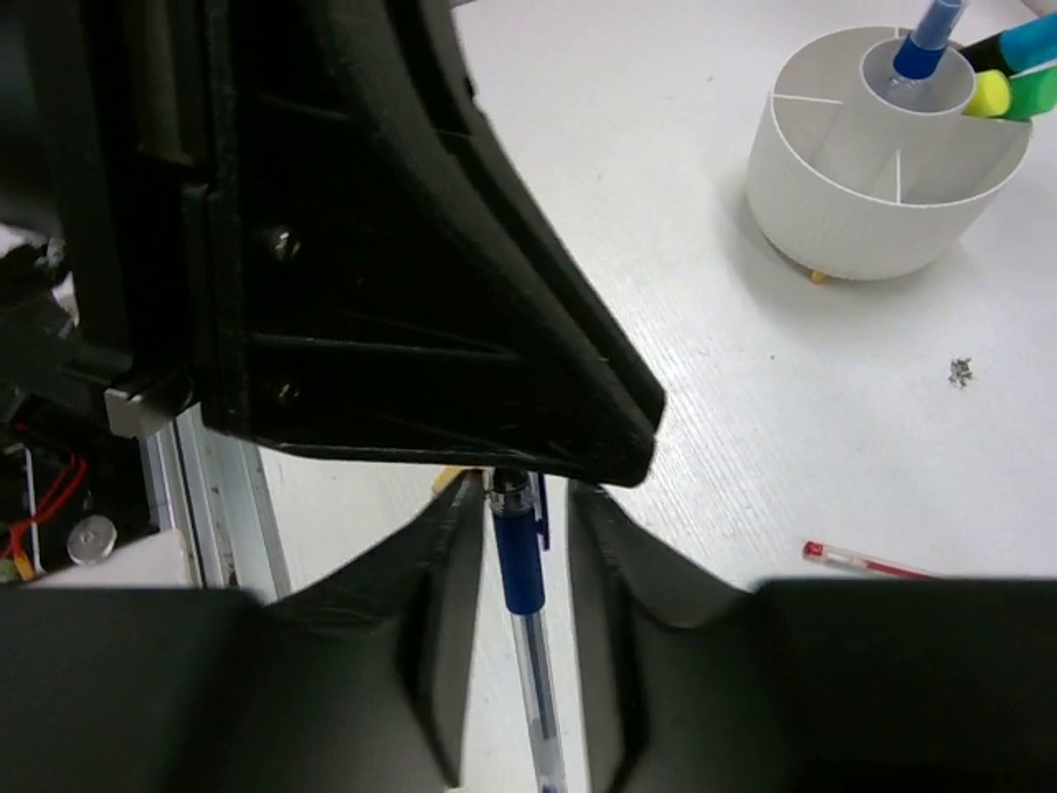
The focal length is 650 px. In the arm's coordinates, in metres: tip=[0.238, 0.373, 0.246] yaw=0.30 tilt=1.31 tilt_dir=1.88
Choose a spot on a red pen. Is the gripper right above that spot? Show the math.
Red pen: pixel (834, 557)
Spot straight below the gripper: (522, 484)
Gap right in the image ≈ 0.164 m
Gap up in the image ≈ 0.031 m, ignoring height (the point only appears below the landing spot because of the viewpoint)
Image right, in the arm's axes = (cos(yaw), sin(yaw)) = (cos(0.30), sin(0.30)) = (0.955, 0.296)
Image up, in the arm's axes = (-sin(yaw), cos(yaw)) = (-0.296, 0.955)
Move = gap right * image right + gap up * image up = 0.164 * (0.955, 0.296) + 0.031 * (-0.296, 0.955) = (0.147, 0.078) m
New position = tip + move = (0.238, 0.373) + (0.147, 0.078) = (0.385, 0.451) m
Distance to move = sqrt(0.147^2 + 0.078^2) = 0.166 m
Lined up (within 0.02 m)? 0.166 >= 0.02, so no
